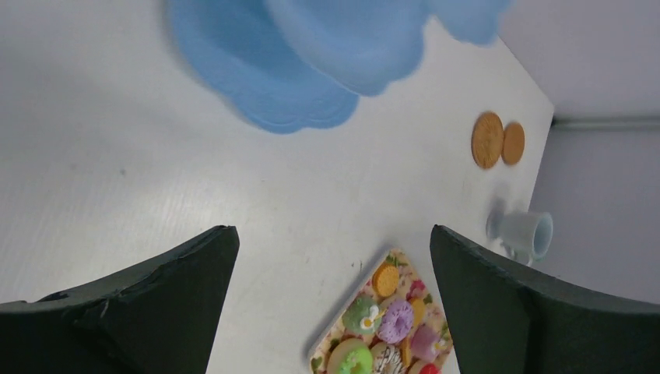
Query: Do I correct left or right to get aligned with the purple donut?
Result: right
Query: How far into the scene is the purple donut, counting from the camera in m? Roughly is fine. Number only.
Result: 0.50
